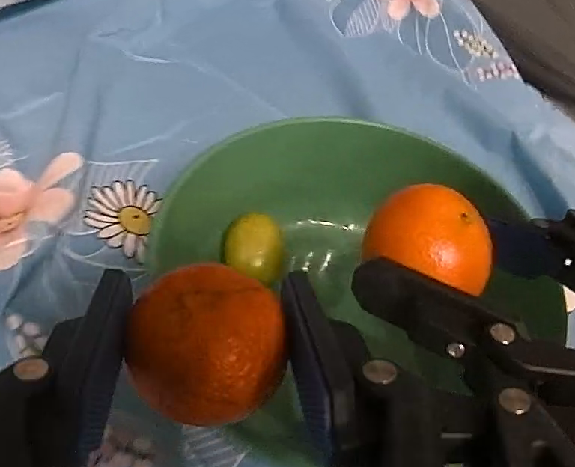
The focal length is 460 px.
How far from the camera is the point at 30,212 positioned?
23.4cm

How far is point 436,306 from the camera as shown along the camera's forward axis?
118 millimetres

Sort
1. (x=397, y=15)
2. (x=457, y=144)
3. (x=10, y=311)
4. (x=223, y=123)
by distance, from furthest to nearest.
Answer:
(x=397, y=15), (x=457, y=144), (x=223, y=123), (x=10, y=311)

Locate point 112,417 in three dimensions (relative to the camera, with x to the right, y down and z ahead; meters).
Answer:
(-0.072, 0.083, 0.179)

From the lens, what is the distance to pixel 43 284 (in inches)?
8.68

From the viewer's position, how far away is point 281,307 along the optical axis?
0.112 meters

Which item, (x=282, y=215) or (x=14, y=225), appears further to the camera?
(x=282, y=215)

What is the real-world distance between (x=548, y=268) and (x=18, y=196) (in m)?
0.294

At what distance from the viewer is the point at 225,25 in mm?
488

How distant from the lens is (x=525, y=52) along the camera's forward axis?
1.859 feet

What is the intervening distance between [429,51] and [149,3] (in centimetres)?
34.0

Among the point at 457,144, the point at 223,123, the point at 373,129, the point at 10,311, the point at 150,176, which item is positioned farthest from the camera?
the point at 457,144

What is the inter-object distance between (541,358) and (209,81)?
376 mm

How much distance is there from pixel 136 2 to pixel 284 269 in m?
0.329

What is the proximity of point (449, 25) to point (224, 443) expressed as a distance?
526mm

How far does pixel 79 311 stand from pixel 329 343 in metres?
0.178

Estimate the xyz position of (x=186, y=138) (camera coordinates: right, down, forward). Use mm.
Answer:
(-79, -74, 346)

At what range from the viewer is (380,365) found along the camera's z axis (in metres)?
0.085

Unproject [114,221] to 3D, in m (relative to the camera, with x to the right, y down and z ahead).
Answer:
(-0.111, -0.006, 0.281)

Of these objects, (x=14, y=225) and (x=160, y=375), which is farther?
(x=14, y=225)

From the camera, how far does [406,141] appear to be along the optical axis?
0.894 ft

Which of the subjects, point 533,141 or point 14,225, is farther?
point 533,141

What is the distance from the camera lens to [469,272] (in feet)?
0.433
